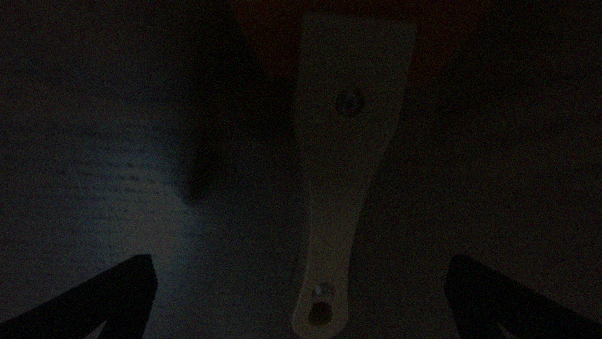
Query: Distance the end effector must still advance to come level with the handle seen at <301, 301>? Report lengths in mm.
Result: 18 mm
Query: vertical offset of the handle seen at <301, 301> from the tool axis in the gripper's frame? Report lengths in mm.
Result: 30 mm down
